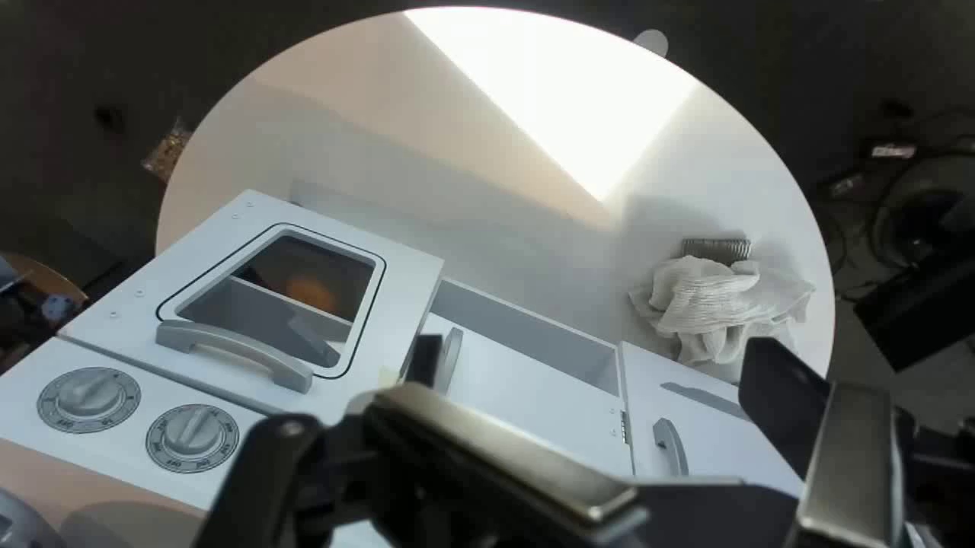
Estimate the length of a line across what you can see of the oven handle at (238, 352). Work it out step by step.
Actual span ~ 12.3 cm
Edges: (158, 325), (312, 377)
Apparent span = sqrt((312 - 158)**2 + (377 - 325)**2) = 163 px
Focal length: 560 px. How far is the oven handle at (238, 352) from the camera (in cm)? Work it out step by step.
Depth = focal length * actual span / apparent span = 560 * 12.3 / 163 = 42.3 cm
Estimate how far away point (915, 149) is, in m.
1.277
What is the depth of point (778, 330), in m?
0.698
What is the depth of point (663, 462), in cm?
57.0
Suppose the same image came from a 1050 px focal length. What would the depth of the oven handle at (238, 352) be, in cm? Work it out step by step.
Depth = focal length * actual span / apparent span = 1050 * 12.3 / 163 = 79.2 cm
